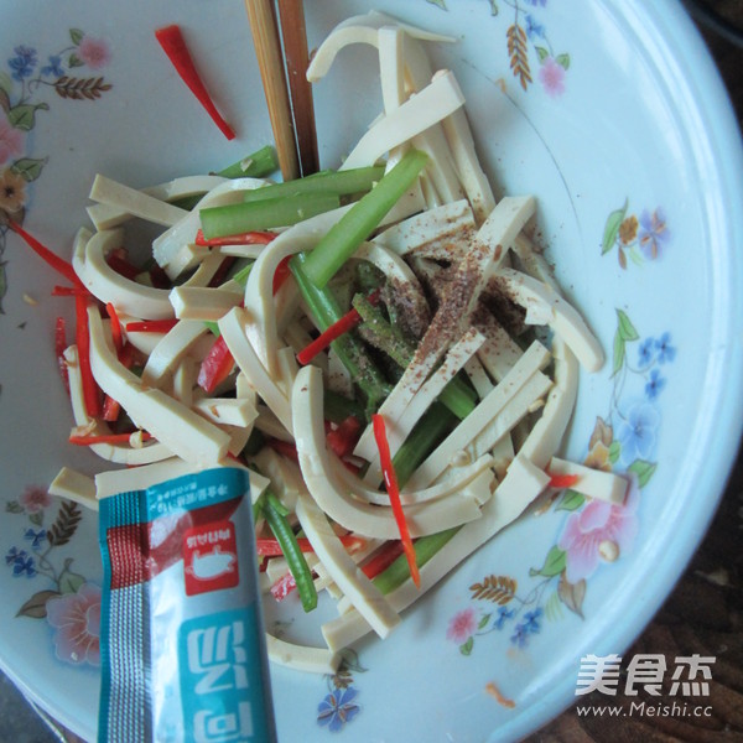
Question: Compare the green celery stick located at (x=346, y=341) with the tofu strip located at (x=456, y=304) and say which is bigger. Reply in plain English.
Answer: I think the tofu strip.

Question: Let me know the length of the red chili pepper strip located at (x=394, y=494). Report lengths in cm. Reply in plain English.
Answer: Around 4.8 centimeters long.

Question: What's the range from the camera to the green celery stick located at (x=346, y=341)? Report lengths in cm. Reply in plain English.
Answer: That's 31.0 centimeters.

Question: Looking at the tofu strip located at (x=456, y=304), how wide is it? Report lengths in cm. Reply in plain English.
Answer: 0.8 centimeters

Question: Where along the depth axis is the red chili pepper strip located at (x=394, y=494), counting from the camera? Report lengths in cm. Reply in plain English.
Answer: That's 29.9 centimeters.

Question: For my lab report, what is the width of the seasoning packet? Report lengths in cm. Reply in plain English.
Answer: Close to 3.5 centimeters.

